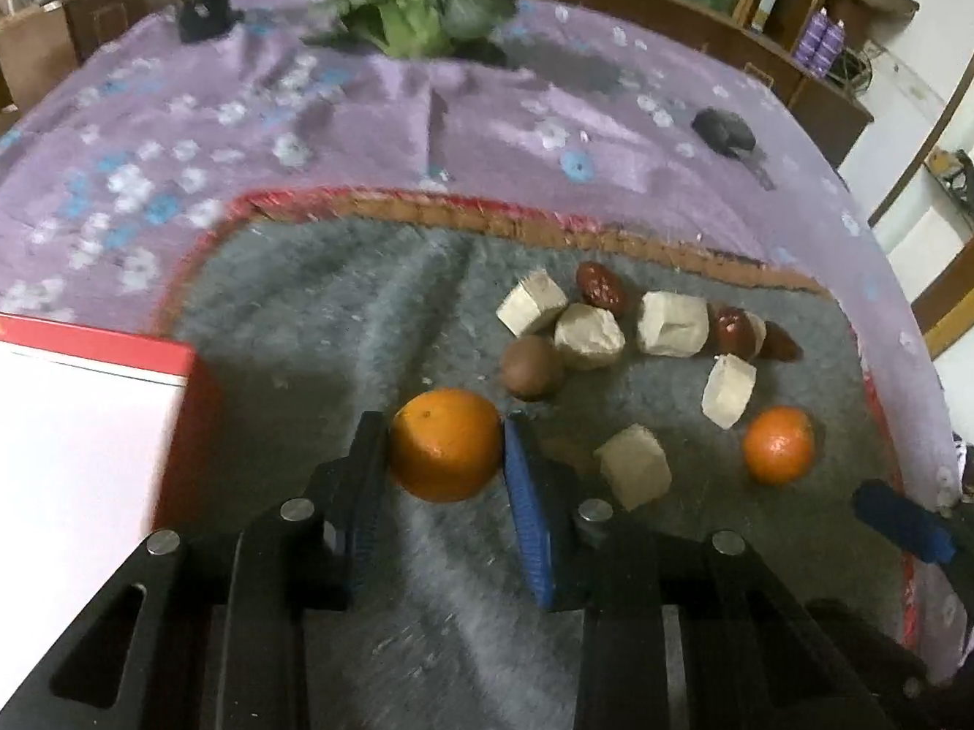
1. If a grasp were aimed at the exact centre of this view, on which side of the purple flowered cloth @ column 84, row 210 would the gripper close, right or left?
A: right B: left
A
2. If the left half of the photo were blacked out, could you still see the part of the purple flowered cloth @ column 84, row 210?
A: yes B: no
B
